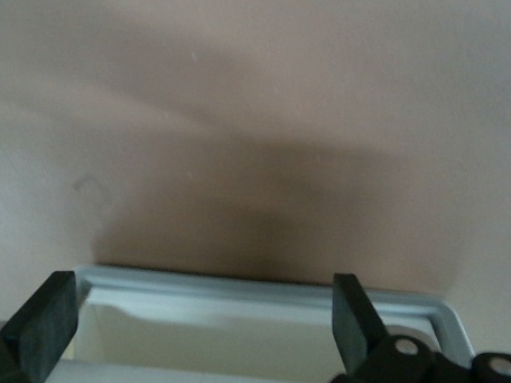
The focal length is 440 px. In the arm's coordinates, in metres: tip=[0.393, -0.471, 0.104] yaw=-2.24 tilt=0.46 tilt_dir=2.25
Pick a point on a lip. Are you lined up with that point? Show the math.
Lip: pixel (261, 292)
Where the gripper would land: (233, 140)
Offset right in the picture ≈ 0.019 m
Offset up in the picture ≈ -0.127 m
Picture right, in the arm's axes = (cos(yaw), sin(yaw)) = (cos(-2.24), sin(-2.24)) = (-0.620, -0.784)
Picture up, in the arm's axes = (-sin(yaw), cos(yaw)) = (0.784, -0.620)
Move = offset right * picture right + offset up * picture up = 0.019 * (-0.620, -0.784) + (-0.127) * (0.784, -0.620) = (-0.111, 0.064) m
Target = tip + move = (0.393, -0.471) + (-0.111, 0.064) = (0.282, -0.407) m
Distance to move = sqrt((-0.111)^2 + 0.064^2) = 0.128 m
Lined up (within 0.02 m)? 0.128 >= 0.02, so no
